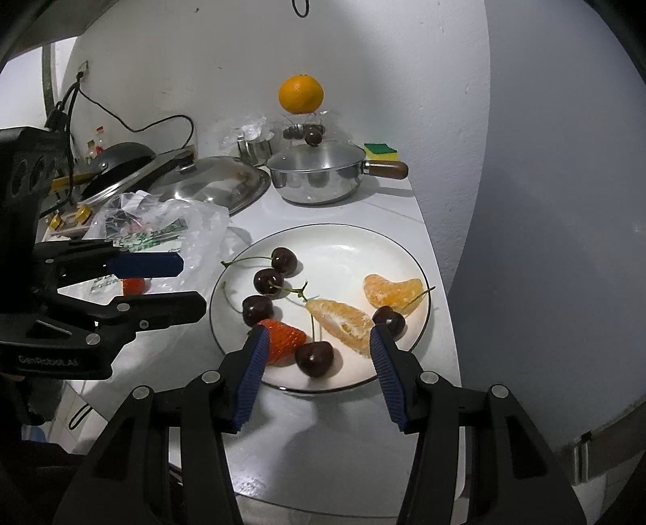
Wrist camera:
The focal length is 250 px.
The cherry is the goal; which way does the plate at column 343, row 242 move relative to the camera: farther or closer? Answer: Closer.
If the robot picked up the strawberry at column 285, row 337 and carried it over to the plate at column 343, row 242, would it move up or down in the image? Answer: Up.
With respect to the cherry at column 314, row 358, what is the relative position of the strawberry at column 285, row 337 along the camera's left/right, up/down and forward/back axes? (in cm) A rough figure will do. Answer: 2 centimeters left; 1 centimeter up; 1 centimeter forward.
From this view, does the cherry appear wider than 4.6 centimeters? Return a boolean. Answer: False
